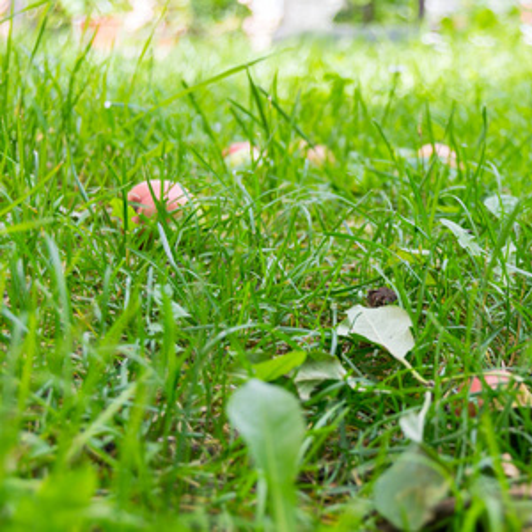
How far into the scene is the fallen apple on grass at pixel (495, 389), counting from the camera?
~79.5 cm.

